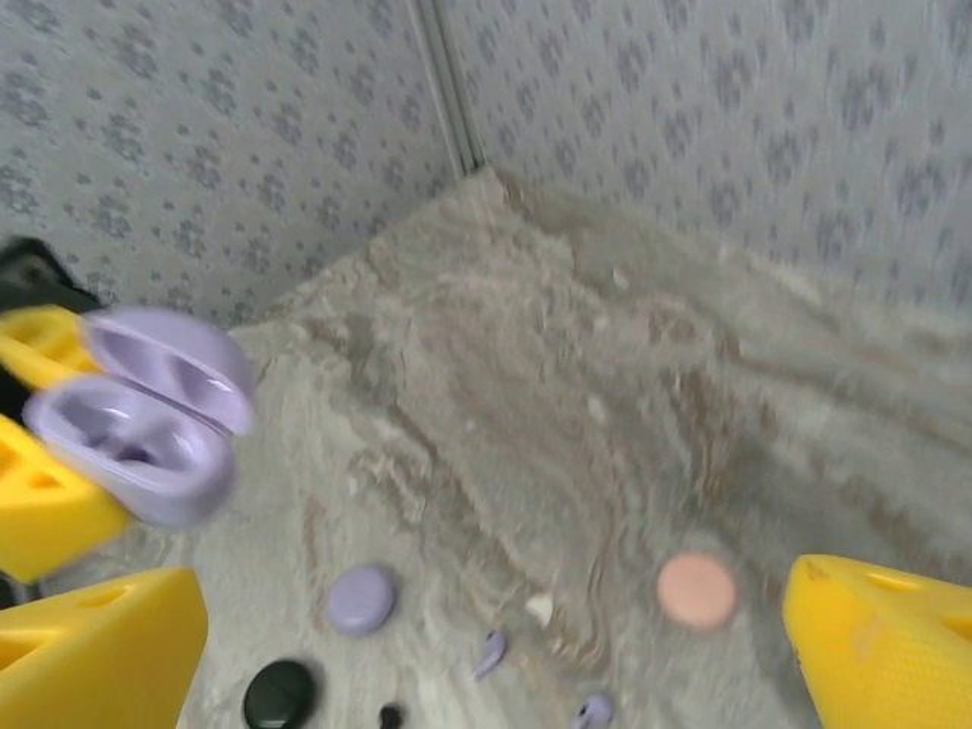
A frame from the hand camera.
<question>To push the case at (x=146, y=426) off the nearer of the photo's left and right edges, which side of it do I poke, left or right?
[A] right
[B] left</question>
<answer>A</answer>
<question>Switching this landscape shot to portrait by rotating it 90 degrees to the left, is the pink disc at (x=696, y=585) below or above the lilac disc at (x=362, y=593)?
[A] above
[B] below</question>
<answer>A</answer>
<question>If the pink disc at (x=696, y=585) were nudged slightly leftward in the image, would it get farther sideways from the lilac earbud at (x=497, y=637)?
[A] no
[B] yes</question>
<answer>A</answer>
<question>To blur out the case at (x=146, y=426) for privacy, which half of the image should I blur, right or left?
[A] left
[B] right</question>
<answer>A</answer>
